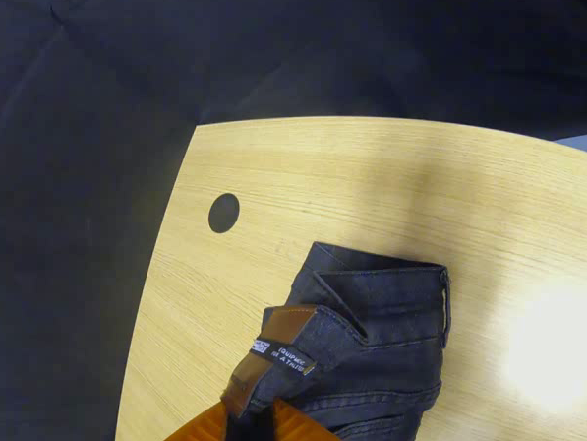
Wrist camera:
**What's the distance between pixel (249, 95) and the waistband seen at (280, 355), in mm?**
approximately 543 mm

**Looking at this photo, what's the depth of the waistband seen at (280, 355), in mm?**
approximately 121 mm

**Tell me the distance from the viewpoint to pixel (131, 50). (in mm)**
approximately 321 mm

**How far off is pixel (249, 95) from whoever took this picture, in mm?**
approximately 547 mm

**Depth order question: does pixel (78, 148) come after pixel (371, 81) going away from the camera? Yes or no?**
no

